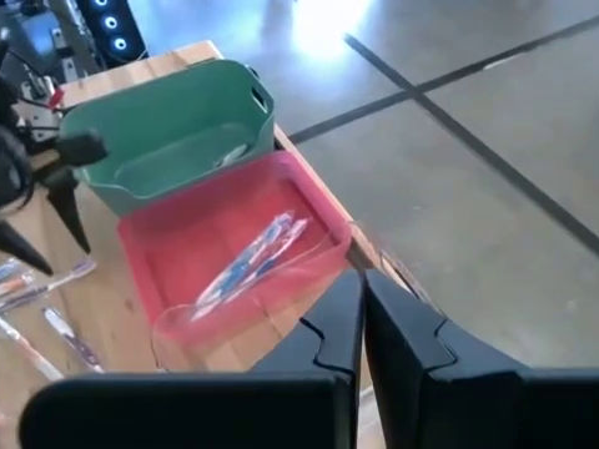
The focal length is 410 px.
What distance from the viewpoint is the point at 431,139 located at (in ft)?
6.154

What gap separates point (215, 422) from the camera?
0.117 feet

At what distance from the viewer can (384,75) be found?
2.202 metres

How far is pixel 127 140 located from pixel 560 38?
8.735 ft

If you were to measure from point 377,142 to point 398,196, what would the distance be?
33.6cm

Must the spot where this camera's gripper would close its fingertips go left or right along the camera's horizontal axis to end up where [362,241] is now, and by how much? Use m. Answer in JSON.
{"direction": "right", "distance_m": 0.065}

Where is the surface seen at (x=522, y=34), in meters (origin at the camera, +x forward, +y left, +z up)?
(2.350, -1.355, 1.159)

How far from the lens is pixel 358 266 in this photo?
0.533 metres

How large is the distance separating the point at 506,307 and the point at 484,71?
4.662 feet

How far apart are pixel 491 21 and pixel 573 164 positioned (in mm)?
1259

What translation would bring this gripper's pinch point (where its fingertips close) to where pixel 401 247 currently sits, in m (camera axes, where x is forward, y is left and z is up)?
(1.430, -0.372, -0.070)

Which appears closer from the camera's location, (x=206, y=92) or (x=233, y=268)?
(x=233, y=268)

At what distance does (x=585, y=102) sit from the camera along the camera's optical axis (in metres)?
1.941

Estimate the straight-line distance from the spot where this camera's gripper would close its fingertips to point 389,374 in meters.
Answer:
0.030

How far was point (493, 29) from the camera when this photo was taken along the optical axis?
240.1cm

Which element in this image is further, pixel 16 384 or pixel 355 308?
pixel 16 384

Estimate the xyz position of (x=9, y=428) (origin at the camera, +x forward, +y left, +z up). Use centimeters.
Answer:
(45.9, 30.9, -21.8)

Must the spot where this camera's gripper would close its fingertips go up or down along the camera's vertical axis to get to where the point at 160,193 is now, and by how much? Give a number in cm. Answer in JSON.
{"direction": "up", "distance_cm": 5.8}

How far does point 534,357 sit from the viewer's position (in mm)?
1247

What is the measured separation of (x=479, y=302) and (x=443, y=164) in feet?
2.203

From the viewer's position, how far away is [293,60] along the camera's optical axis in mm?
2349

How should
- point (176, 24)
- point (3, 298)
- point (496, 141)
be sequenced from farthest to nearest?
point (176, 24)
point (496, 141)
point (3, 298)

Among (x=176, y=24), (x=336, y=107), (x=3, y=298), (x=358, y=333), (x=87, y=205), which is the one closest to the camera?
(x=358, y=333)

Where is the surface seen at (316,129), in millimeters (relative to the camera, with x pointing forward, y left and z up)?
(1979, -85, 465)

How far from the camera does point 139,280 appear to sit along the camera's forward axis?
1.657ft

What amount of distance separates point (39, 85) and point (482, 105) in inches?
74.15

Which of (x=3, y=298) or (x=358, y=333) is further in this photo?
(x=3, y=298)
